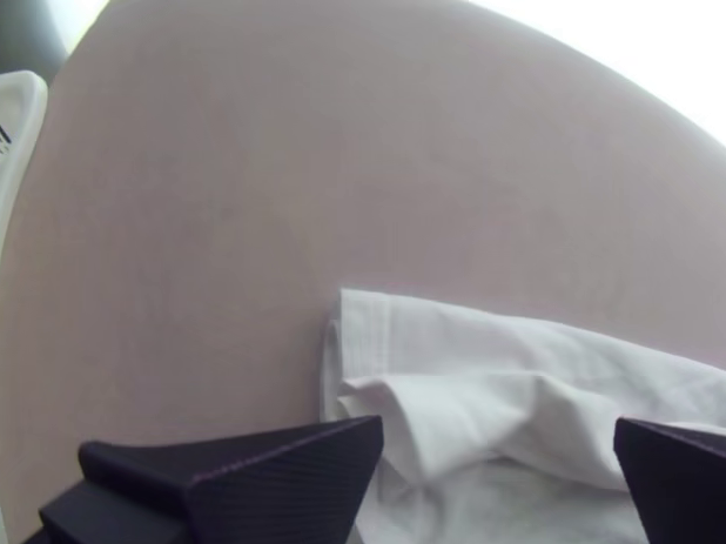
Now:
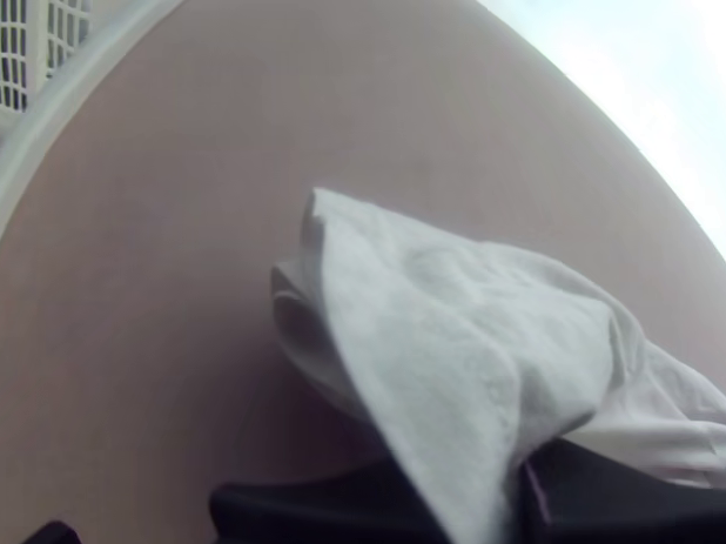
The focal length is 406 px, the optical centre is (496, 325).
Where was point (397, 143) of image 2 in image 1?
[199, 198]
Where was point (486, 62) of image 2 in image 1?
[330, 36]
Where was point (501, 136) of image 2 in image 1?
[334, 127]
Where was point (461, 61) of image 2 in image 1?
[289, 54]
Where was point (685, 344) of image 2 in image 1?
[679, 320]
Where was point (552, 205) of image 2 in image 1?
[414, 189]
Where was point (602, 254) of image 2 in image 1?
[507, 231]
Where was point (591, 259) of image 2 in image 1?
[483, 243]
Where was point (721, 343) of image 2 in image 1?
out of view
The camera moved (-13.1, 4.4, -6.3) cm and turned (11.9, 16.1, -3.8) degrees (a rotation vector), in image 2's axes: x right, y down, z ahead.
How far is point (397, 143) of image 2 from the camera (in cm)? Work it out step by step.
In image 1: (199, 198)
Lens distortion: too large to triangulate
Estimated depth: about 18.0 cm
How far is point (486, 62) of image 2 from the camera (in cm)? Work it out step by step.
In image 1: (330, 36)
Lens distortion: too large to triangulate
Estimated depth: about 24.1 cm
